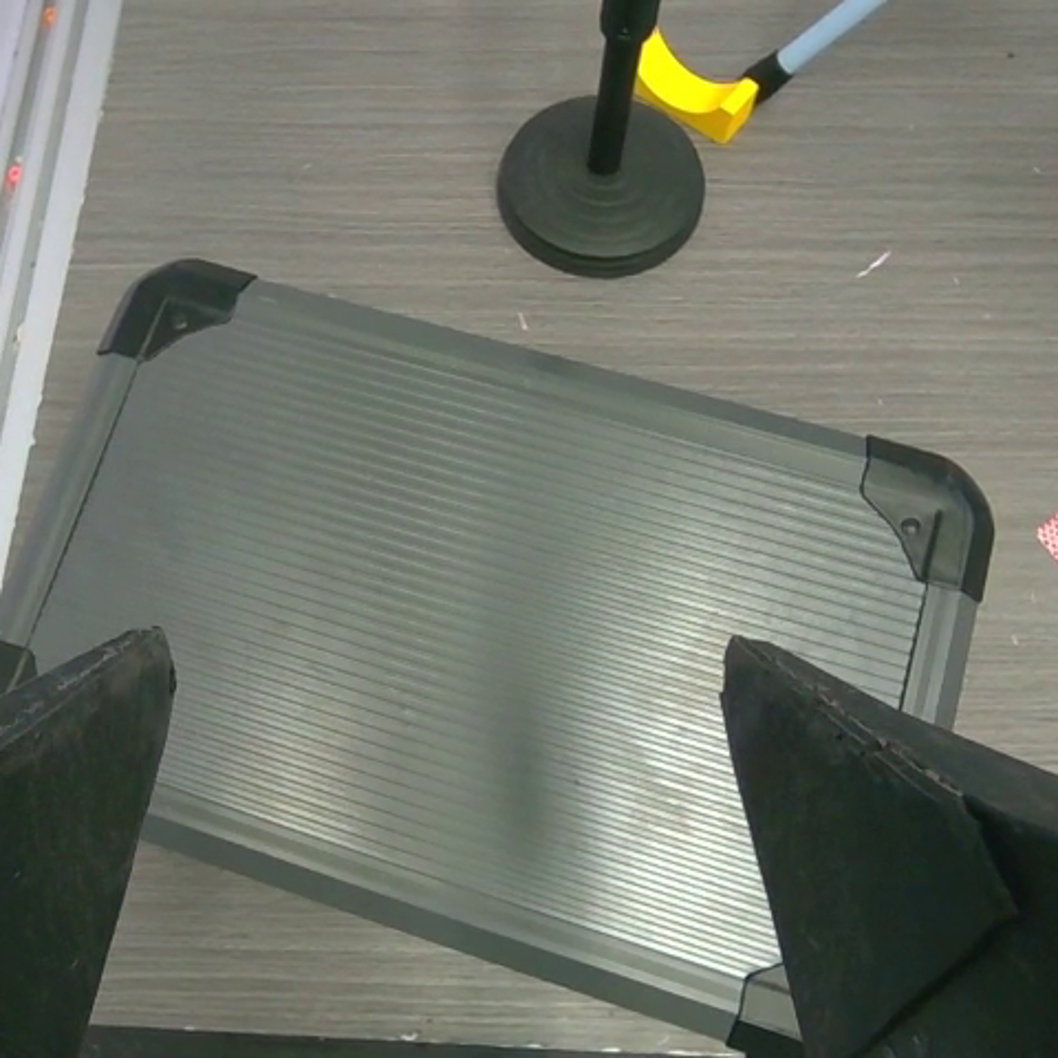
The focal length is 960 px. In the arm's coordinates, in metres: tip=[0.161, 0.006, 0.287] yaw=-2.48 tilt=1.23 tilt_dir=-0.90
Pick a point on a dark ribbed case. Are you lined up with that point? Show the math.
Dark ribbed case: at (472, 598)
Where the gripper would land if lowered straight down: (464, 773)
Error right in the picture ≈ 0.003 m
Error up in the picture ≈ 0.058 m
Picture right, in the arm's axes = (cos(yaw), sin(yaw)) = (cos(-2.48), sin(-2.48)) = (-0.789, -0.614)
Picture up, in the arm's axes = (-sin(yaw), cos(yaw)) = (0.614, -0.789)
Move = error right · picture right + error up · picture up = 0.003 · (-0.789, -0.614) + 0.058 · (0.614, -0.789) = (0.033, -0.048) m
New position = tip + move = (0.161, 0.006) + (0.033, -0.048) = (0.194, -0.042) m
Distance to move = √(0.033² + (-0.048)²) = 0.058 m
Lined up (within 0.02 m)? 0.058 ≥ 0.02, so no
